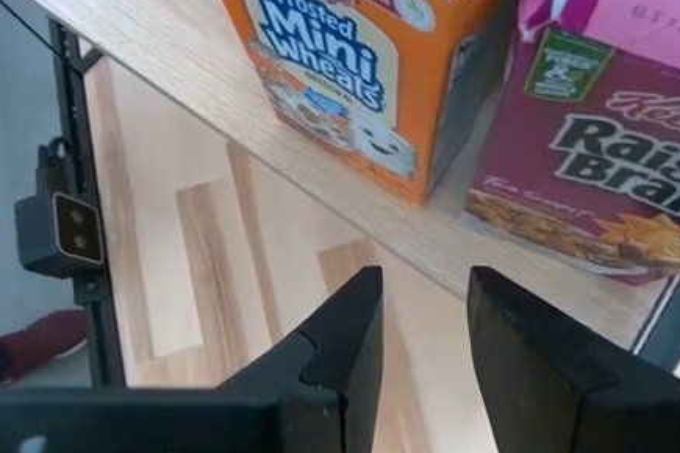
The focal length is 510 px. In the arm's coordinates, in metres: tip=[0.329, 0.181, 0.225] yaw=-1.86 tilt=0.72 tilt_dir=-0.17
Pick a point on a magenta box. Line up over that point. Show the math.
Magenta box: at (655, 139)
Where the gripper would land: (431, 356)
Offset right in the image ≈ 0.045 m
Offset up in the image ≈ 0.026 m
Image right, in the arm's axes = (cos(yaw), sin(yaw)) = (cos(-1.86), sin(-1.86)) = (-0.285, -0.958)
Image up, in the arm's axes = (-sin(yaw), cos(yaw)) = (0.958, -0.285)
Move = offset right × image right + offset up × image up = 0.045 × (-0.285, -0.958) + 0.026 × (0.958, -0.285) = (0.012, -0.051) m
New position = tip + move = (0.329, 0.181) + (0.012, -0.051) = (0.341, 0.130) m
Distance to move = √(0.012² + (-0.051)²) = 0.052 m
Lined up already (within 0.02 m)? 0.052 ≥ 0.02, so no
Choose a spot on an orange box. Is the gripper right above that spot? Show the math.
Orange box: at (344, 28)
Where the gripper would land: (431, 356)
Offset right in the image ≈ -0.017 m
Offset up in the image ≈ 0.058 m
Image right, in the arm's axes = (cos(yaw), sin(yaw)) = (cos(-1.86), sin(-1.86)) = (-0.285, -0.958)
Image up, in the arm's axes = (-sin(yaw), cos(yaw)) = (0.958, -0.285)
Move = offset right × image right + offset up × image up = -0.017 × (-0.285, -0.958) + 0.058 × (0.958, -0.285) = (0.060, 0.000) m
New position = tip + move = (0.329, 0.181) + (0.060, 0.000) = (0.389, 0.181) m
Distance to move = √(0.060² + 0.000²) = 0.060 m
Lined up (within 0.02 m)? 0.060 ≥ 0.02, so no
